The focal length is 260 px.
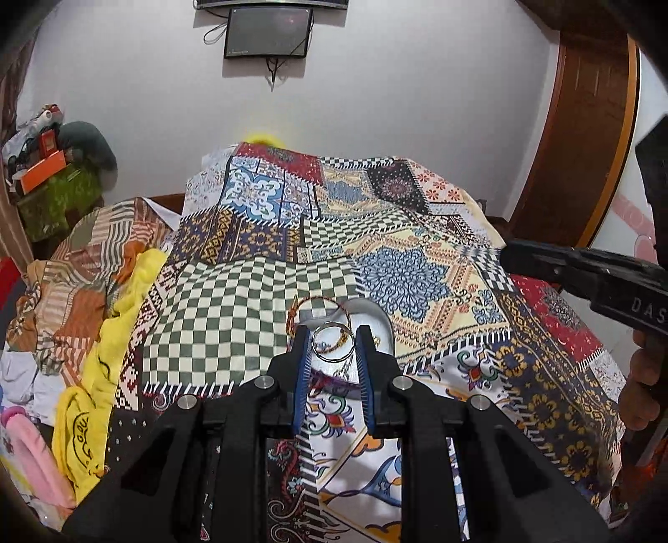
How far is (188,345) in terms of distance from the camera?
0.23m

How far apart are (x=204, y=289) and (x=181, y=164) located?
4.127 ft

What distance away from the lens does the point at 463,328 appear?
0.24 m

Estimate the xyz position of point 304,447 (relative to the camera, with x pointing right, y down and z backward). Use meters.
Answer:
(-0.024, 0.143, -0.168)

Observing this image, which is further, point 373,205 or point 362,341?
point 373,205

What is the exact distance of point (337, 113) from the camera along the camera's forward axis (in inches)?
46.84

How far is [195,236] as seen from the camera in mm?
404

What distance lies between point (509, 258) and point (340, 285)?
0.21 meters

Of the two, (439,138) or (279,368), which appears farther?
(439,138)

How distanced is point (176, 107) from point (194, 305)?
1.27 meters

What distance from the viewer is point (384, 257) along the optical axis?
1.156 ft

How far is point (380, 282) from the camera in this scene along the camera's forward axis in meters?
0.32

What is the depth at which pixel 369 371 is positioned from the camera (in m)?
0.09

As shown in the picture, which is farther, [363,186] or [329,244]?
[363,186]

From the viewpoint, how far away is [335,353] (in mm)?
229

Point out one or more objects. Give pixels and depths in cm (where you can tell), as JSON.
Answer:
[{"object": "patchwork bedspread", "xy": [417, 267], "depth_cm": 33.7}, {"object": "red bracelet", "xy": [317, 301]}, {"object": "heart-shaped tin", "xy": [378, 323], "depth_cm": 24.7}, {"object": "silver ring", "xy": [332, 343]}]

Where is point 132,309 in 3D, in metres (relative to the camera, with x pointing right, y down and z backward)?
(-0.288, 0.058, -0.279)

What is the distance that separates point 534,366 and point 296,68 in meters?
1.41
